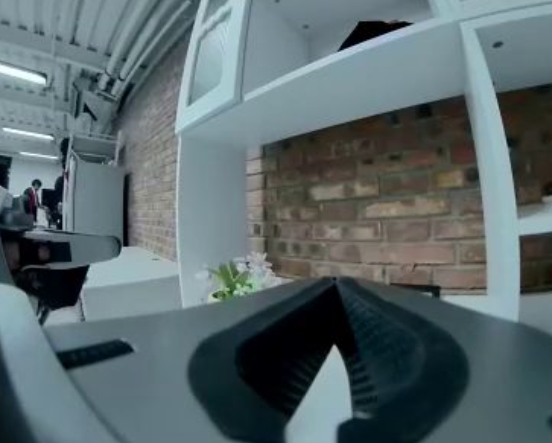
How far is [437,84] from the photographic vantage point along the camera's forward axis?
11.65 inches

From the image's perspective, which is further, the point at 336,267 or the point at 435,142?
the point at 336,267

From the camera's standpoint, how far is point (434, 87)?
309 millimetres

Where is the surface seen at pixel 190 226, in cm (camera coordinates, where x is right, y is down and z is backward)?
(-24.1, 1.7, -66.8)

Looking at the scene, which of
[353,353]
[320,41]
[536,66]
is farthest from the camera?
[320,41]

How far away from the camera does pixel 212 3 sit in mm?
551

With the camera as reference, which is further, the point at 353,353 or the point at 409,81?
the point at 409,81

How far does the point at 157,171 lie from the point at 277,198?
130.0 centimetres

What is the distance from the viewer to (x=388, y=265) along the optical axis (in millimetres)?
540

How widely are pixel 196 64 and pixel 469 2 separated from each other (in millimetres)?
676

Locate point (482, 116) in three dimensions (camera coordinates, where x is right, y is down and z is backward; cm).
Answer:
(23.8, -11.3, -17.8)

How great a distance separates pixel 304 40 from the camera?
0.554 metres

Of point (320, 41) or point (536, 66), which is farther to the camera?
point (320, 41)

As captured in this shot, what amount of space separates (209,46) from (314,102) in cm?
38.6

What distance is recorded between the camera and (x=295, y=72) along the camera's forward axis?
12.87 inches

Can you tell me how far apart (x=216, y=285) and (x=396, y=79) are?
2.096 ft

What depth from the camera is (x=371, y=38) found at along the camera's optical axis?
23.8 cm

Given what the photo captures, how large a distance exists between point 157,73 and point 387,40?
248.2 centimetres

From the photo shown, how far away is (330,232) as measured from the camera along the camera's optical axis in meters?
0.655

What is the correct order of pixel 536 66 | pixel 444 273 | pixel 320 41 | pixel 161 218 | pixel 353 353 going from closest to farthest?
pixel 353 353
pixel 536 66
pixel 444 273
pixel 320 41
pixel 161 218

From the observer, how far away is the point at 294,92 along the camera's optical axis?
14.84 inches

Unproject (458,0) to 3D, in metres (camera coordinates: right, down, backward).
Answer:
(0.212, -0.265, -0.137)

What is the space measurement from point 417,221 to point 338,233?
224mm
